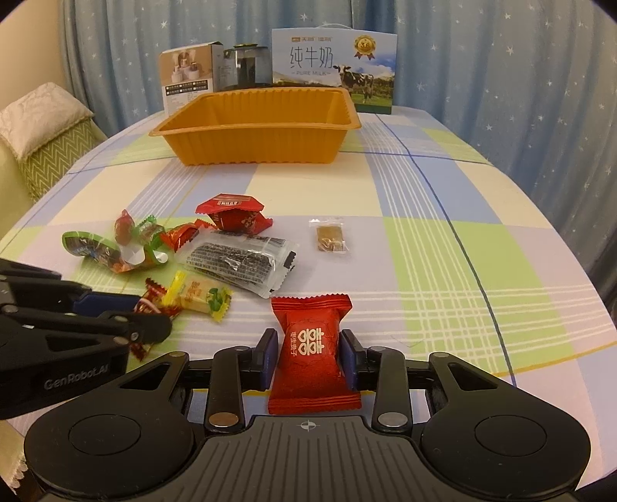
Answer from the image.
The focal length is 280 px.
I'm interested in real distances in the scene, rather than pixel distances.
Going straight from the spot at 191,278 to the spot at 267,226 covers 3.7 inches.
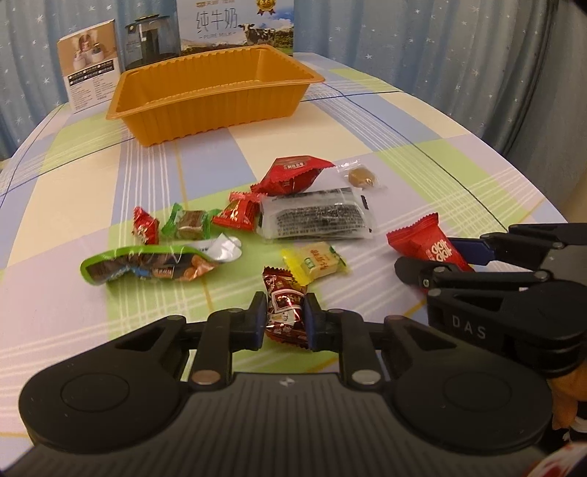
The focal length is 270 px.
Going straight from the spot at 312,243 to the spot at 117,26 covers 24.1 inches.
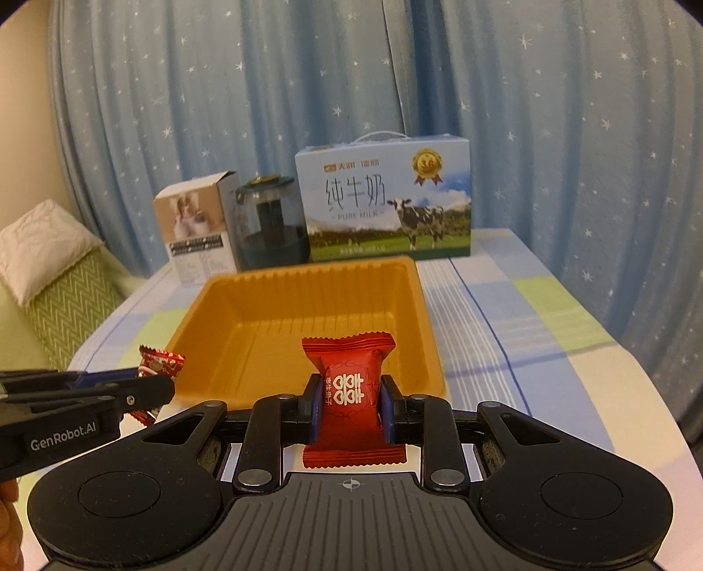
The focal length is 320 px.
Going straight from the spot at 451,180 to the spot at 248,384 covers 16.4 inches.
